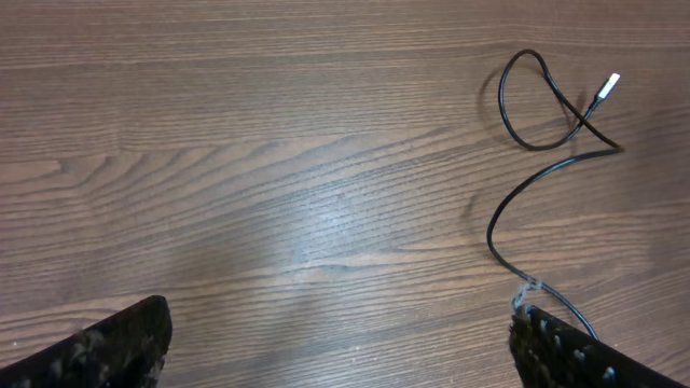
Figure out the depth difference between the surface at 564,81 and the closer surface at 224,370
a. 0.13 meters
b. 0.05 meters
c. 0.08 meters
a.
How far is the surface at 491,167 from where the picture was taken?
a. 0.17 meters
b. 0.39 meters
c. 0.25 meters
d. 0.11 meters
b.
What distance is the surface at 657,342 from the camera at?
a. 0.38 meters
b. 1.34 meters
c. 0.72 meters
a.
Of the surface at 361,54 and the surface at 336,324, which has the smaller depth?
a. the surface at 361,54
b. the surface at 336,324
b.
